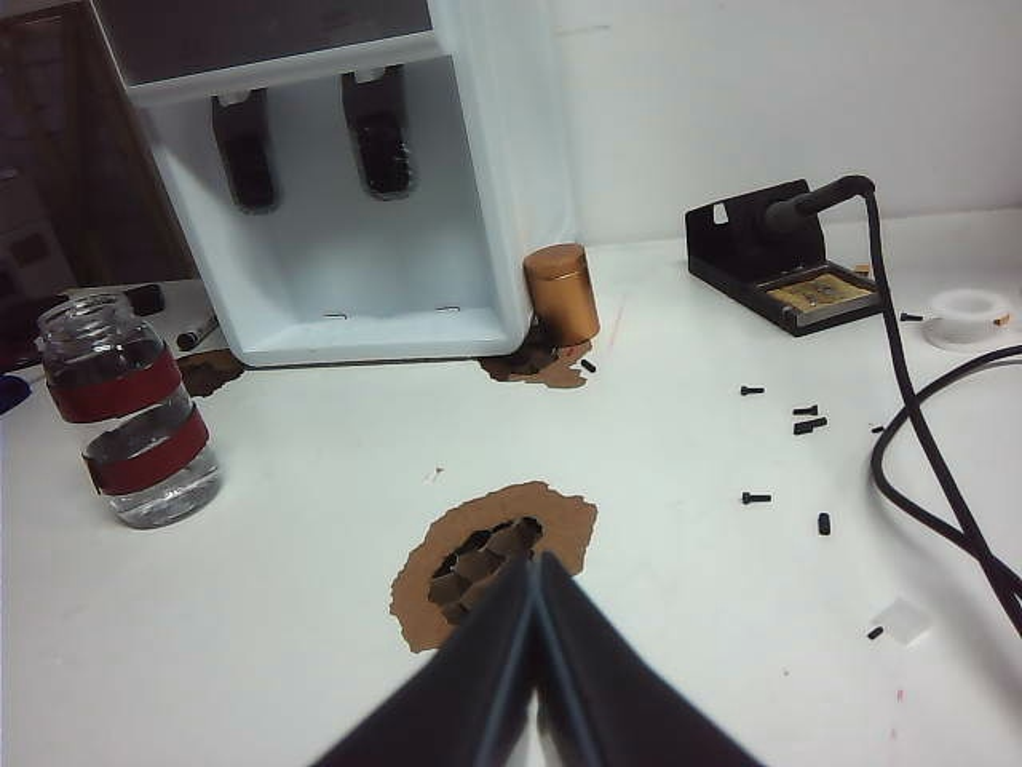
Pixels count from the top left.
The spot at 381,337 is 0.7 in above the work surface.
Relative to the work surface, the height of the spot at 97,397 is 3.5 in.
